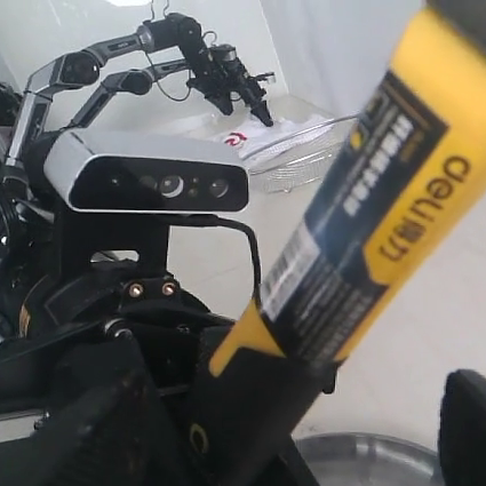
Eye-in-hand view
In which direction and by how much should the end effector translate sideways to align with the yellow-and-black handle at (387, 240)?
16 millimeters right.
